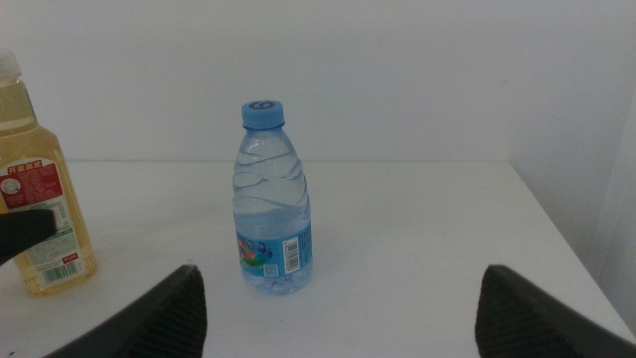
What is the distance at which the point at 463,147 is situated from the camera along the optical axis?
62.5 cm

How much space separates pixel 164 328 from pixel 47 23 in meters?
0.633

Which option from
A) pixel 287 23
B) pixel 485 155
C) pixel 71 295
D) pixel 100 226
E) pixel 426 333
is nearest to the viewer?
pixel 426 333

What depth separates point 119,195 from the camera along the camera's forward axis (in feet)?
1.879

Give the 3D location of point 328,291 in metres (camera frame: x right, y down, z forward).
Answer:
(0.015, 0.098, 0.396)

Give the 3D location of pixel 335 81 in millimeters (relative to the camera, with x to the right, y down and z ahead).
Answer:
(32, -133, 595)

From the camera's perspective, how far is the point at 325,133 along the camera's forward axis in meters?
0.631

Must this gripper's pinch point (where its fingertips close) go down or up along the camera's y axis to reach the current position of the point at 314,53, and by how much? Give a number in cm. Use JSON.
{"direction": "up", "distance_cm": 19.7}

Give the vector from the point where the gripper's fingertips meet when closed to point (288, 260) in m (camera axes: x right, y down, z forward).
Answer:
(-0.027, 0.034, 0.258)

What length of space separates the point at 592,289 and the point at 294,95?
1.325 feet

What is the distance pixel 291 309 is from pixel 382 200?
213 mm

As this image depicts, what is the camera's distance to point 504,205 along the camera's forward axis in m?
0.526

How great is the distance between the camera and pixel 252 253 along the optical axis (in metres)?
0.372

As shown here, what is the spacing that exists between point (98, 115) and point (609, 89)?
688mm

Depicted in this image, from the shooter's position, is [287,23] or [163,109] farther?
[163,109]

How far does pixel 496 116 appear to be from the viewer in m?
0.602

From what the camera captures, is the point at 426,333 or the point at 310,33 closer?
the point at 426,333

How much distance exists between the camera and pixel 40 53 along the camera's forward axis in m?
0.608

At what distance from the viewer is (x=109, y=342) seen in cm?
8.0

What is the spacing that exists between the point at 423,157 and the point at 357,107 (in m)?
0.121

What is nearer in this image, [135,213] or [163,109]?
[135,213]

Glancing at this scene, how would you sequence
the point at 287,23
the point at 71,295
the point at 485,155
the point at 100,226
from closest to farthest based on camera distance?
the point at 71,295
the point at 100,226
the point at 287,23
the point at 485,155

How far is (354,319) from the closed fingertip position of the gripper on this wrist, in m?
0.260

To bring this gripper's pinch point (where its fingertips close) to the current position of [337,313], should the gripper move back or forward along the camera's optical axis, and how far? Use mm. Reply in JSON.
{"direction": "forward", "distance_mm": 252}

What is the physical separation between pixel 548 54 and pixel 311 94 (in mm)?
300

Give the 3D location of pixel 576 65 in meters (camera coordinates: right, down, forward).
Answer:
(0.331, -0.145, 0.563)

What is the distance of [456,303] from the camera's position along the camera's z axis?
0.378m
